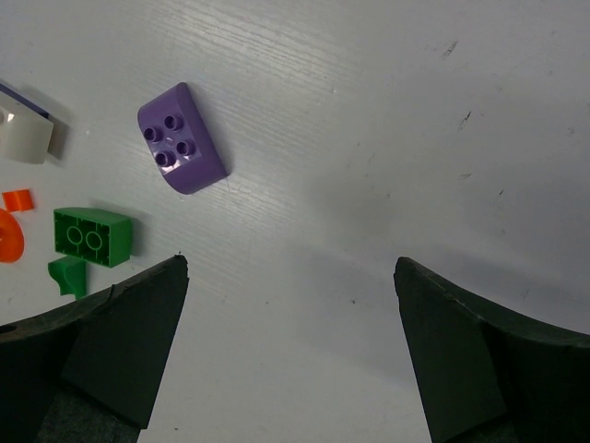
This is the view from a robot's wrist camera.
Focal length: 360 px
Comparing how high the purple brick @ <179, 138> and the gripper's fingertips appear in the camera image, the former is higher.
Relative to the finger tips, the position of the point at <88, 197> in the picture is higher.
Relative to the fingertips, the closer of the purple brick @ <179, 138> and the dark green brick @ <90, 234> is the purple brick.
